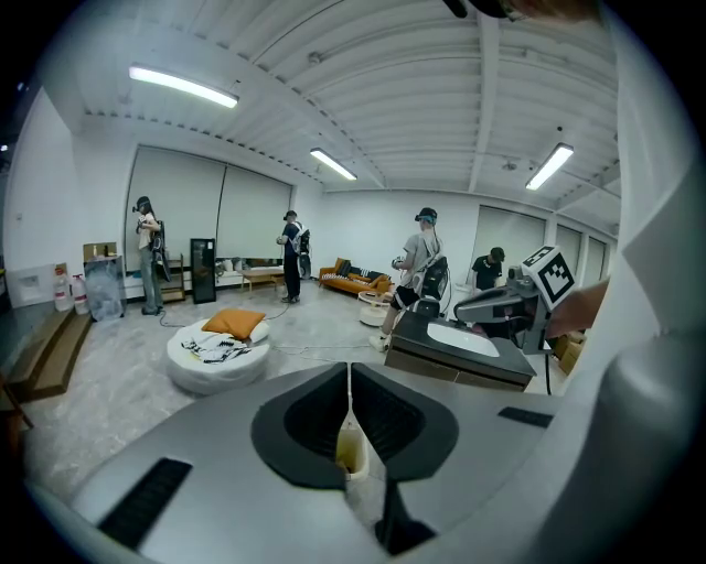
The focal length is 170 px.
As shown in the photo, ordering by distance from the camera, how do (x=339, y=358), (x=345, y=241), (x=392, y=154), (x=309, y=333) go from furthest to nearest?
(x=345, y=241)
(x=392, y=154)
(x=309, y=333)
(x=339, y=358)

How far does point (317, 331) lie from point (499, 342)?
1983mm

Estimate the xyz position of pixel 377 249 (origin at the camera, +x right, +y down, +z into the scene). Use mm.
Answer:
(672, -821, 4014)

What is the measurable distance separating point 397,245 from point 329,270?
184.8 centimetres

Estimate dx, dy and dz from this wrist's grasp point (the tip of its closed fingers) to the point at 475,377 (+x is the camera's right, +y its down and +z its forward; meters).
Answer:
(0.615, 0.418, 0.533)

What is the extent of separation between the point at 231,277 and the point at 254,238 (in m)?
1.069

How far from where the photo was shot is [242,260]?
3209mm

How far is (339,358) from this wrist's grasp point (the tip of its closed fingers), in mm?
1761

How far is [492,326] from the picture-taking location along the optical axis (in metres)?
0.213

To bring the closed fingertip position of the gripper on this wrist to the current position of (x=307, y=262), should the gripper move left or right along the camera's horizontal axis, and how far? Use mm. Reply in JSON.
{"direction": "left", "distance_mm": 755}

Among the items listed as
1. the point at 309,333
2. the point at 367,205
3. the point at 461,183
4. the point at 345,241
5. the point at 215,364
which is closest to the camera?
the point at 215,364

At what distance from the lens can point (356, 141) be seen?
7.312ft

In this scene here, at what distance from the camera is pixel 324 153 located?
2.131m

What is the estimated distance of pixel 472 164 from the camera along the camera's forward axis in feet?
6.621

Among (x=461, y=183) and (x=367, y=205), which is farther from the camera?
(x=367, y=205)

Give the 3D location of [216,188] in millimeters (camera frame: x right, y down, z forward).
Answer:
(-2650, -1867, 2505)

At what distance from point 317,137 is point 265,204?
2061 millimetres

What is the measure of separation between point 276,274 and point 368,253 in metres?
2.255

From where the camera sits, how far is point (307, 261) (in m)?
2.800

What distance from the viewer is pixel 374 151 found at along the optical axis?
8.009 feet

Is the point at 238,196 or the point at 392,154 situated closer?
the point at 392,154

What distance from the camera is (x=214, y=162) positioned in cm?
227.6

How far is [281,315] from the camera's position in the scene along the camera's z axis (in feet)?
7.973

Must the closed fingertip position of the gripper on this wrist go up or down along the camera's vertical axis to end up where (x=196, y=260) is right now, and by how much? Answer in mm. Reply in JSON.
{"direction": "up", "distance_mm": 398}

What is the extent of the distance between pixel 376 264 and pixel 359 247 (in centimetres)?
66.5

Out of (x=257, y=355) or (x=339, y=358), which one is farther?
(x=339, y=358)

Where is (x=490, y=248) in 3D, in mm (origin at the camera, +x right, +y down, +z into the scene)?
(2936, -723, 2854)
